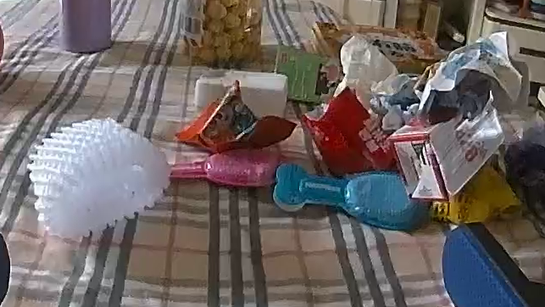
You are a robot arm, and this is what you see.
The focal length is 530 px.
Relative to the camera, the red snack bag at (349, 139) sits at a depth of 0.355 m.
A gripper closing on the red snack bag at (349, 139) needs an opening of about 0.047 m.
